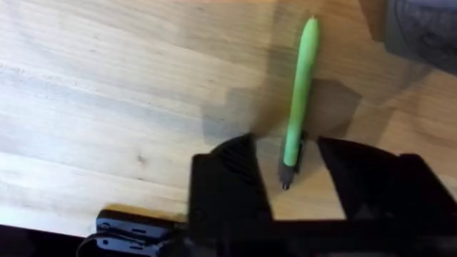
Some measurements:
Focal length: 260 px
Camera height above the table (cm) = 16.7
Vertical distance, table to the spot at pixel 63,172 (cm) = 0.0
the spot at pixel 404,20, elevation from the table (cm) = 2.5
